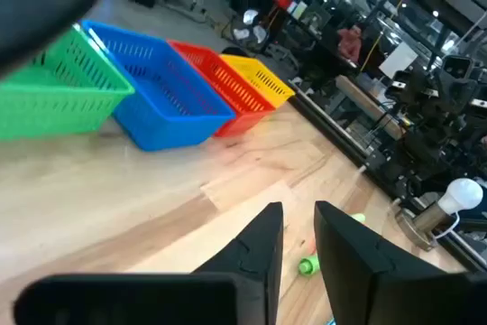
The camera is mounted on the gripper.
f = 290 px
How far does the hand need to go straight ahead to be even with the blue bin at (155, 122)? Measure in centimeters. Digits only.
Answer:
16.9
alignment move for the blue bin? Measure in centimeters.
Answer:
left: 12.0 and up: 0.1
